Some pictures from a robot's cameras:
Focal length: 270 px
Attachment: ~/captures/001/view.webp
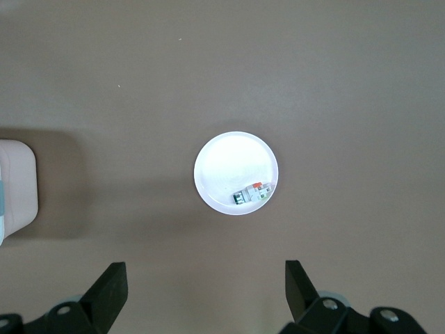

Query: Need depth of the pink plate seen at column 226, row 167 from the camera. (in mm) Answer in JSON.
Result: {"answer_mm": 602}
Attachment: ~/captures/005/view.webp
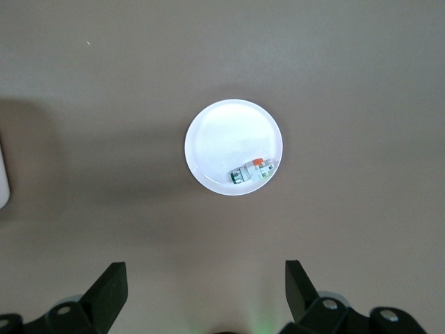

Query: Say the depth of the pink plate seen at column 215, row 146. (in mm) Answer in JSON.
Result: {"answer_mm": 521}
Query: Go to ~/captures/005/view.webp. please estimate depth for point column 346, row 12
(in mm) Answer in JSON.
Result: {"answer_mm": 459}
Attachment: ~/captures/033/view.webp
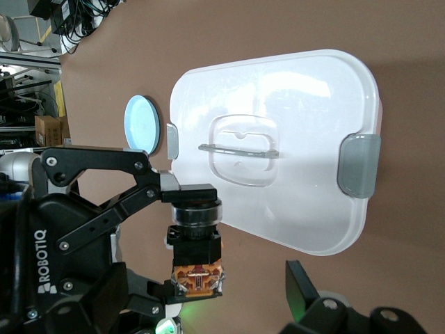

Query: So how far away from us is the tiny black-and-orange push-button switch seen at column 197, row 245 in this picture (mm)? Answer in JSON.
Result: {"answer_mm": 183}
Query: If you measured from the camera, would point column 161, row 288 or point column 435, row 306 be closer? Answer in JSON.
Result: {"answer": "point column 161, row 288"}
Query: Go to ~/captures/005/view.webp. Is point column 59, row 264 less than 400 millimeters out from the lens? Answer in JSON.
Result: {"answer": false}
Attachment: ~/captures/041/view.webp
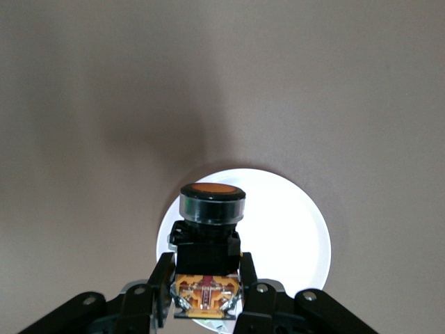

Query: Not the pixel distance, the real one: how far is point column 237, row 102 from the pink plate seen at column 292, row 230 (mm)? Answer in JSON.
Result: {"answer_mm": 150}
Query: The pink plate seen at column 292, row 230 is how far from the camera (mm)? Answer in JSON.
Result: {"answer_mm": 291}
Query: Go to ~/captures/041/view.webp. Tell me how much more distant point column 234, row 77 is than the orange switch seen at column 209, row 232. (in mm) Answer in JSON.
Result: {"answer_mm": 150}
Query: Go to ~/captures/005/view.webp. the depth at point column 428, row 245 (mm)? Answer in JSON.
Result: {"answer_mm": 584}
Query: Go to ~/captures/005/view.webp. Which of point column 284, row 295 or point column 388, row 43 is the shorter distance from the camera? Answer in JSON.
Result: {"answer": "point column 388, row 43"}
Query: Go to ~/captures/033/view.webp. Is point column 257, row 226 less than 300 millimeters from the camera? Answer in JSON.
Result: {"answer": false}
